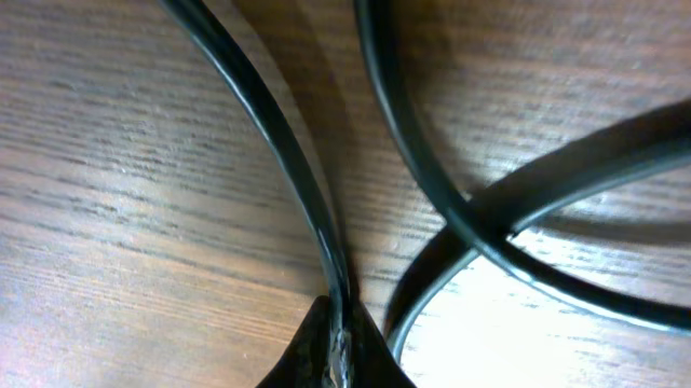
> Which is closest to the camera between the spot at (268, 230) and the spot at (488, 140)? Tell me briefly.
Should be the spot at (488, 140).
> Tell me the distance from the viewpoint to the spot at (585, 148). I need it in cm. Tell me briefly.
About 6.4 cm.
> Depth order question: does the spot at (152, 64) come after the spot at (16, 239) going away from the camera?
no
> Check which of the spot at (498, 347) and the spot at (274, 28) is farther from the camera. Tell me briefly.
The spot at (498, 347), I'd say.
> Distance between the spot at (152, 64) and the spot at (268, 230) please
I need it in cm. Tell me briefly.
Roughly 4.5 cm.
